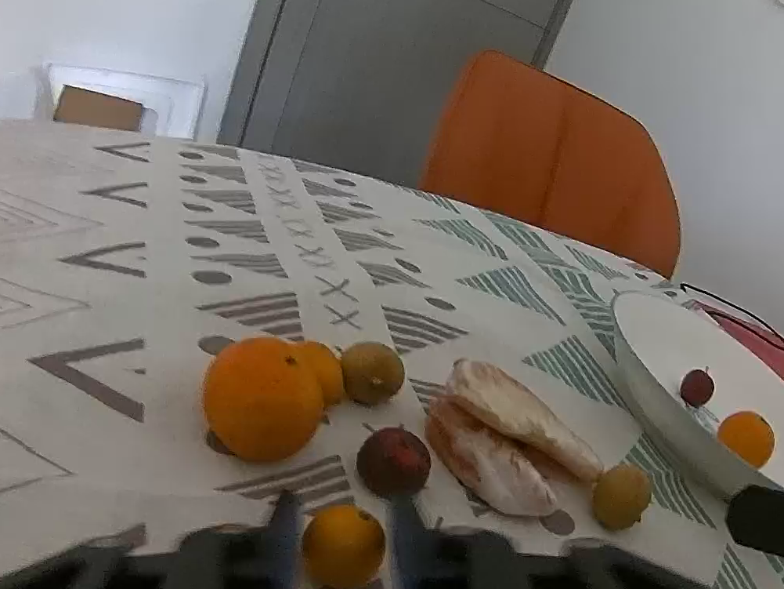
Input: Does the brownish-green fruit located at (373, 371) fall short of being as far from the camera as the small dark red fruit located at (695, 389)?
Output: yes
Input: Turn this photo 90° to the right: does the small dark red fruit located at (695, 389) end up below or above the brownish-green fruit located at (373, 371)?
Output: below
Input: From the camera's view, would pushing the brownish-green fruit located at (373, 371) on its right side make it slide toward the small dark red fruit located at (695, 389)?
Output: no
Input: Which of the image's two halves, right or left, should you print if you want the part of the white plate located at (665, 339) in the print?
Output: right
